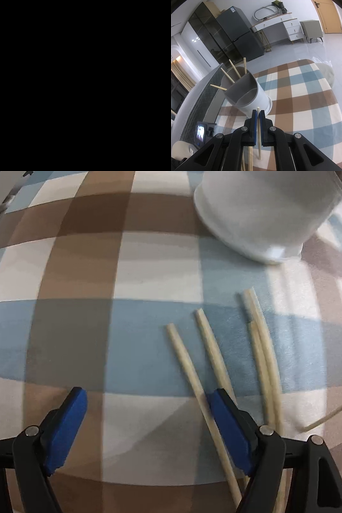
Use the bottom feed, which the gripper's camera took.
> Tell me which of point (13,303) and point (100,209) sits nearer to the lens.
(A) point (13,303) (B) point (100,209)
A
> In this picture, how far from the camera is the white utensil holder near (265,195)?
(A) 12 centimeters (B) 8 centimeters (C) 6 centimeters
B
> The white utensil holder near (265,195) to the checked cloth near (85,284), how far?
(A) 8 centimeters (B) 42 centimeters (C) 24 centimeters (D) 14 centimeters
D
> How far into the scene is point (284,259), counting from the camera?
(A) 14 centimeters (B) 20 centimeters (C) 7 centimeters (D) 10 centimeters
A
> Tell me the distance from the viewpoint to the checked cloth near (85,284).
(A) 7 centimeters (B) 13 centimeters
B
